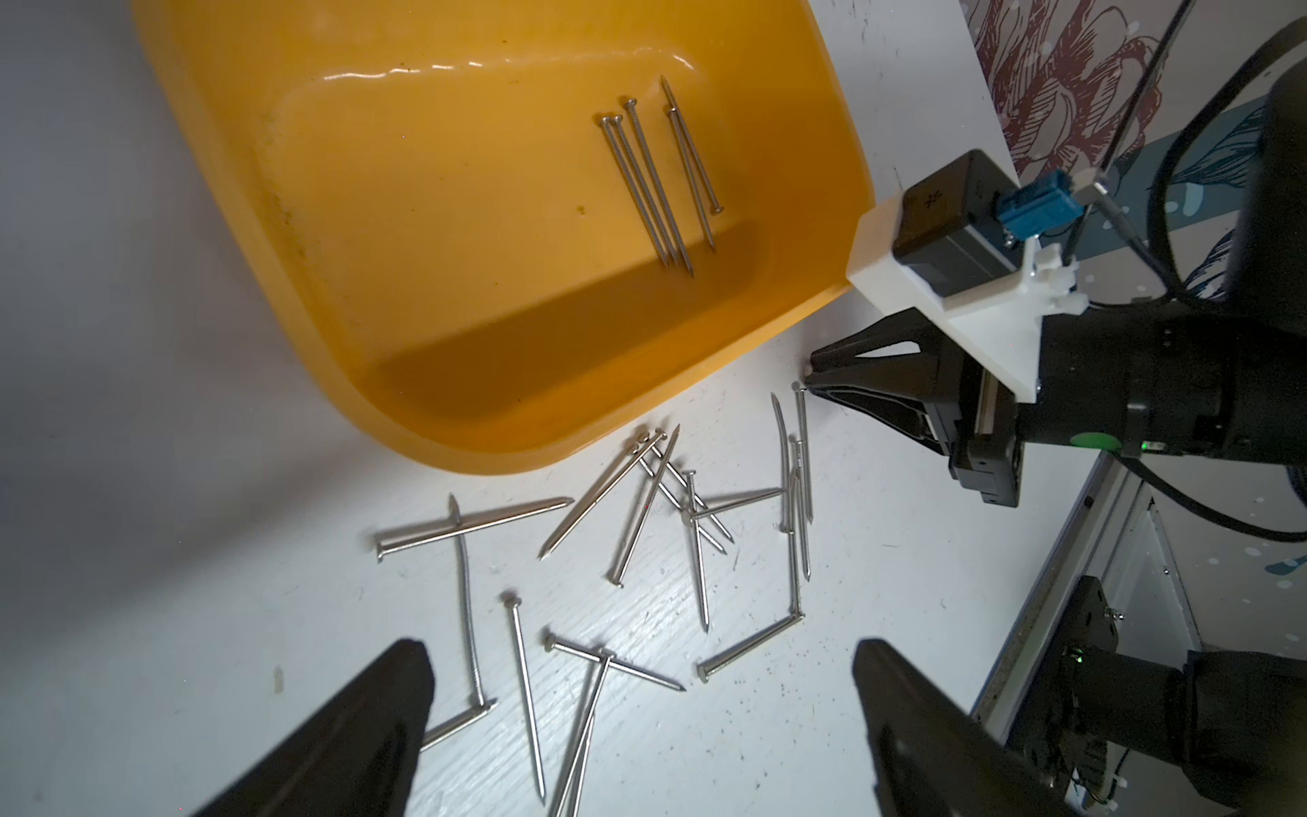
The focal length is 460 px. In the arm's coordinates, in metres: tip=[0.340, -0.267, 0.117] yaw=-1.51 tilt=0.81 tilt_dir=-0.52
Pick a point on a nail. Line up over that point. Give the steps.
Nail: at (510, 602)
Where the gripper would land: (515, 578)
Gap right in the image ≈ -0.002 m
Gap up in the image ≈ -0.008 m
Image right, in the arm's axes = (cos(yaw), sin(yaw)) = (cos(-1.51), sin(-1.51)) = (0.061, -0.998)
Image up, in the arm's axes = (-sin(yaw), cos(yaw)) = (0.998, 0.061)
Move = gap right · image right + gap up · image up = -0.002 · (0.061, -0.998) + (-0.008) · (0.998, 0.061) = (-0.008, 0.002) m
Target = tip + move = (0.340, -0.267) + (-0.008, 0.002) = (0.332, -0.265) m
Distance to move = √((-0.008)² + 0.002²) = 0.008 m
Lined up before moving (within 0.02 m)? 0.008 < 0.02, so yes
